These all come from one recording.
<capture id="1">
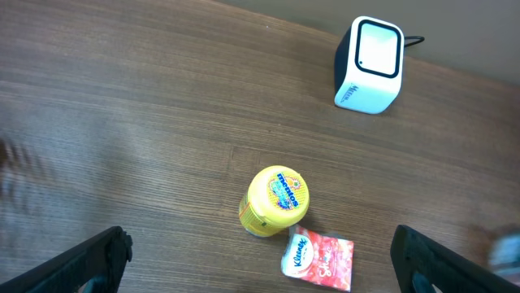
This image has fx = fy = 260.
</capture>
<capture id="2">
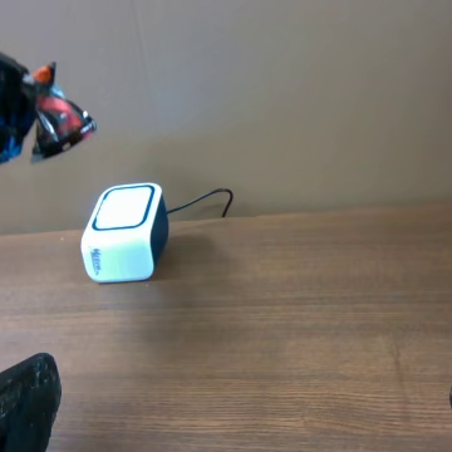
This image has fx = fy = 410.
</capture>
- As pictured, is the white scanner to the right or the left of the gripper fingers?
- Left
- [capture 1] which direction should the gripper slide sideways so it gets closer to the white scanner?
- Right
